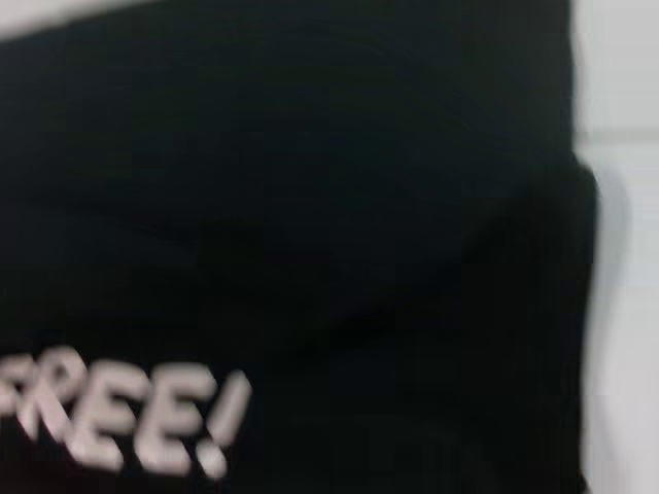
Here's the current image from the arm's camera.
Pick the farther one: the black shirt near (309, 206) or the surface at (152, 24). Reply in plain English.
It's the surface at (152, 24).
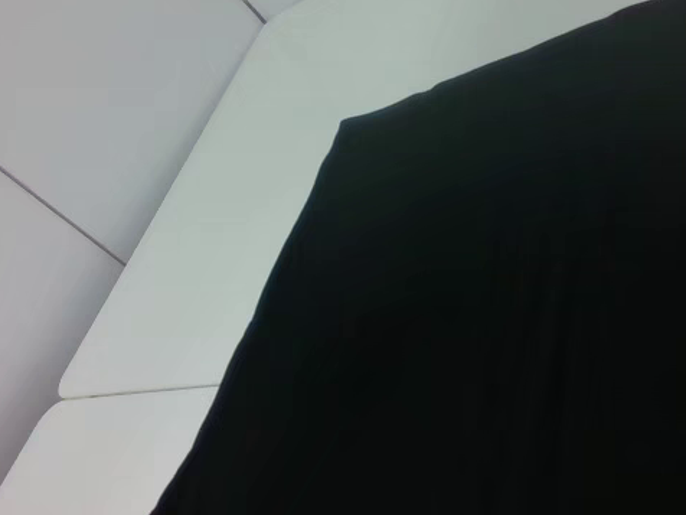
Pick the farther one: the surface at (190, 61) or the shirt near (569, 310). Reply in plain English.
It's the surface at (190, 61).
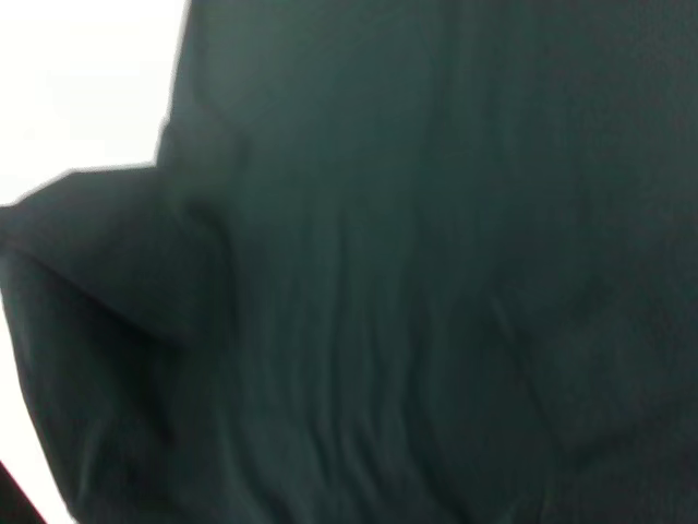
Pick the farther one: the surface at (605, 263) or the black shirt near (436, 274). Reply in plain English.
It's the black shirt near (436, 274).
